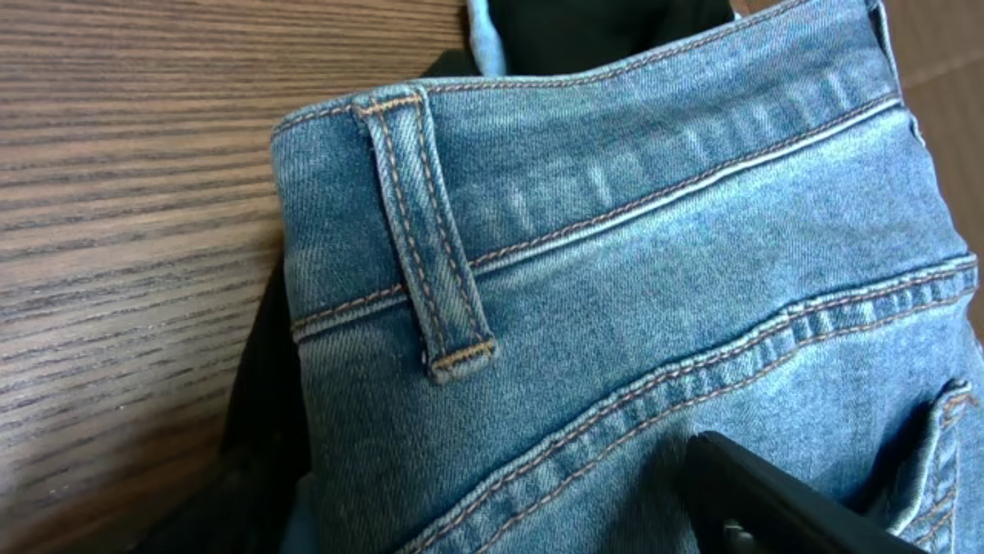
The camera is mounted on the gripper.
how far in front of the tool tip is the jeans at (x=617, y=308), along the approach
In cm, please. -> It's 1.1cm.
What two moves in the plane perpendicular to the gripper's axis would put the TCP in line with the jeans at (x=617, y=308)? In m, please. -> The gripper should go 0.024m to the right and 0.027m up.
